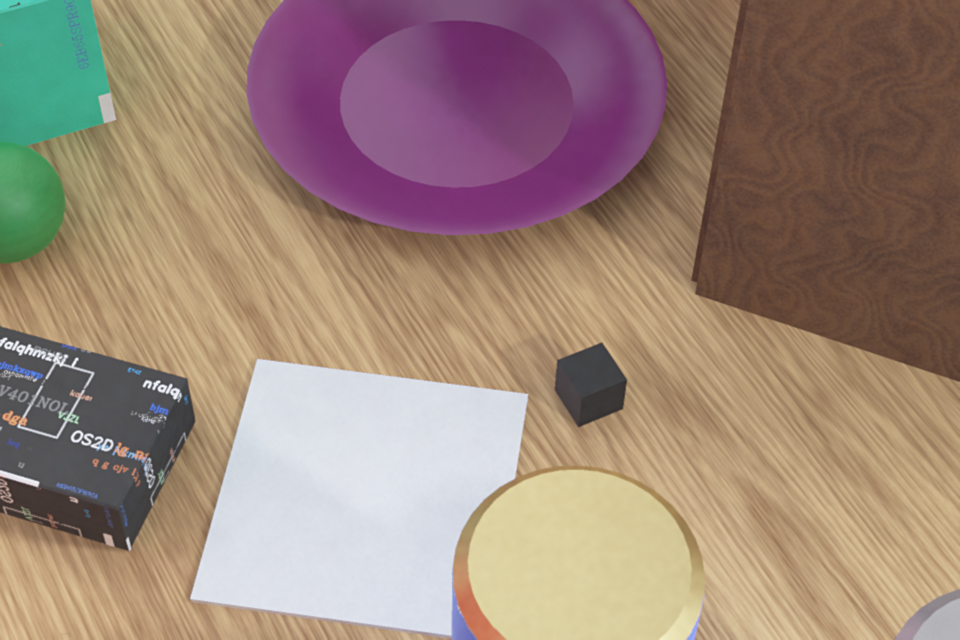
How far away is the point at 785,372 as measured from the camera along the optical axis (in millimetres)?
645

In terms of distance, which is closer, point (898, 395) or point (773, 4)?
point (773, 4)

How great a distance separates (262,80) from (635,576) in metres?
0.329

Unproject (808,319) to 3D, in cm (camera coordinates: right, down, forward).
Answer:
(12.2, 0.0, 65.2)

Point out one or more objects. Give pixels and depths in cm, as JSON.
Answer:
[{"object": "block", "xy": [590, 384], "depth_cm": 61.8}, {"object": "tile", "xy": [354, 495], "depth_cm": 60.7}]

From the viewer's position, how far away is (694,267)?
2.181ft

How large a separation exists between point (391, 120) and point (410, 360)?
0.119 m

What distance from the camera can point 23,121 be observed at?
697 millimetres

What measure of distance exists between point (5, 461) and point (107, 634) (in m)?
0.067

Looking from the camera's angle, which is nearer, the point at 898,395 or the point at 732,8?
the point at 898,395

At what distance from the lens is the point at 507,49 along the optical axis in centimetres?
74.1

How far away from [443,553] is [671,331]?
12.8 centimetres

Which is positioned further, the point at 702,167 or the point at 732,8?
the point at 732,8

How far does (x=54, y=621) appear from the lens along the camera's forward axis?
57.8 centimetres

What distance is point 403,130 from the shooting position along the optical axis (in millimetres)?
711

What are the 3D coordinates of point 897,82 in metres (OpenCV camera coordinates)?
(0.131, -0.074, 0.551)

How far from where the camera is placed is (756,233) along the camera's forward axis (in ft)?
2.061

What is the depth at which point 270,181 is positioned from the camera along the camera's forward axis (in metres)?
0.699
